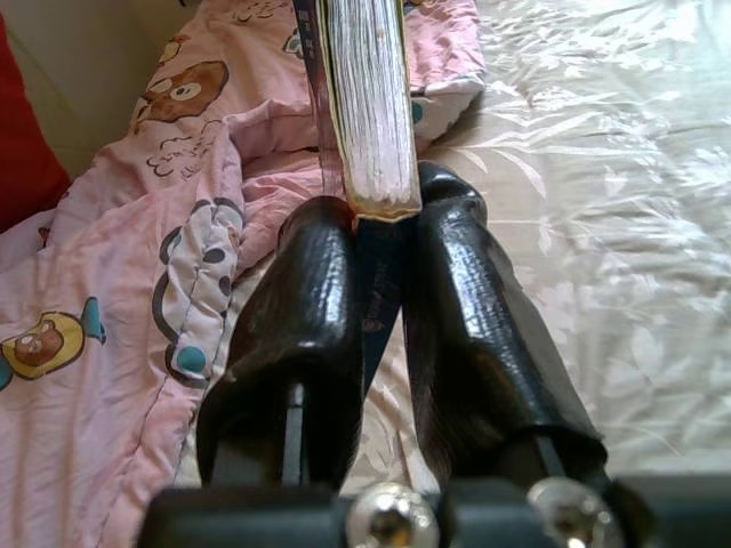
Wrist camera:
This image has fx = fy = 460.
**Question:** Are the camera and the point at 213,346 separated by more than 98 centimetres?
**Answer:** No.

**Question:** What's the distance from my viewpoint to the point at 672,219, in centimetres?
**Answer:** Estimated at 48.2 centimetres.

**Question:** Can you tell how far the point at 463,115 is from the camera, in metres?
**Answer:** The camera is 0.659 metres from the point at 463,115.

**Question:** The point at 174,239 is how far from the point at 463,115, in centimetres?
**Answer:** 43.3 centimetres or so.

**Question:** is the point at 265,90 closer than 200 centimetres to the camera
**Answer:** Yes.

